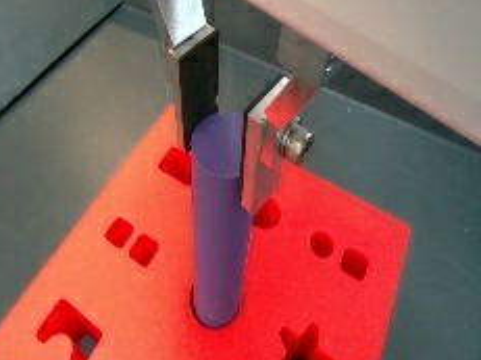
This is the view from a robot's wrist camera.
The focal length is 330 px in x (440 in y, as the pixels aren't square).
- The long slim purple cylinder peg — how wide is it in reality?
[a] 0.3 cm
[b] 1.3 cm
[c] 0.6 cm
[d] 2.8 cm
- [d]
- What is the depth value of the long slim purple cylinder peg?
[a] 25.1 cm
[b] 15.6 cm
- [b]
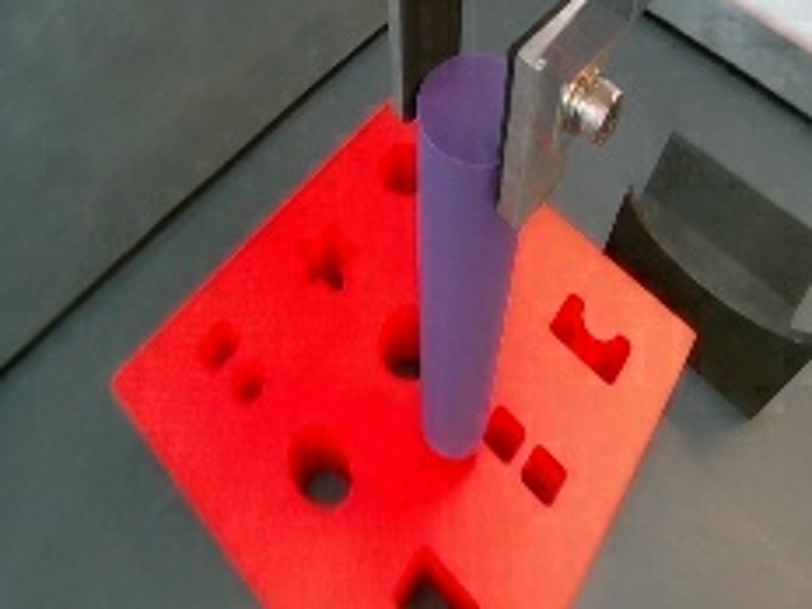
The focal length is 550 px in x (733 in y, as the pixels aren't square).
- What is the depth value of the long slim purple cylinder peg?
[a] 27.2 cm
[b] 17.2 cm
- [b]
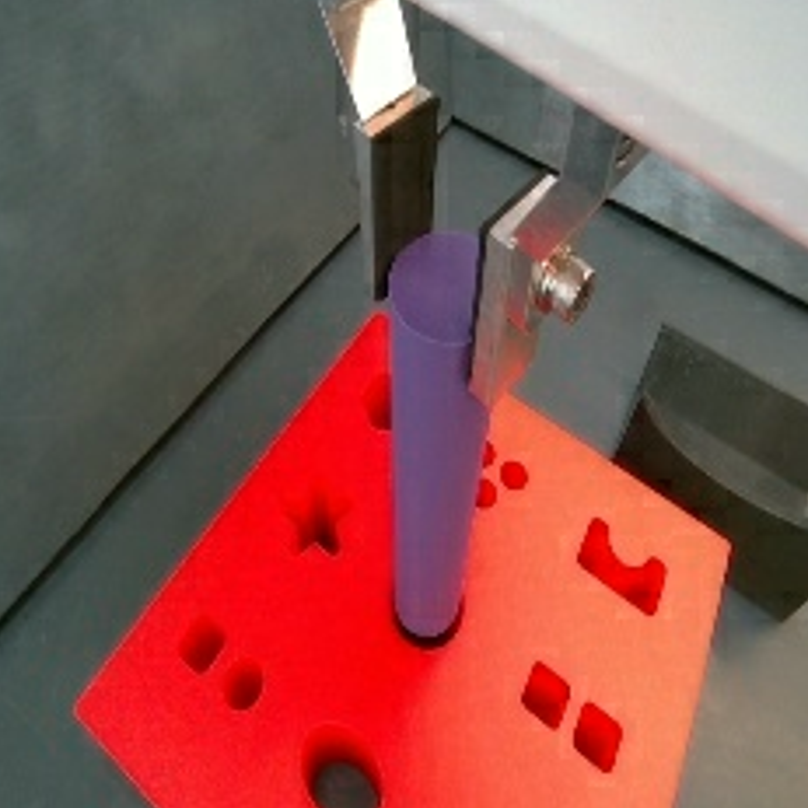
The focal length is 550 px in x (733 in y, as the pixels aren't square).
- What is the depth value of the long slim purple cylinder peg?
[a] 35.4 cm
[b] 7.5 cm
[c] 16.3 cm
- [c]
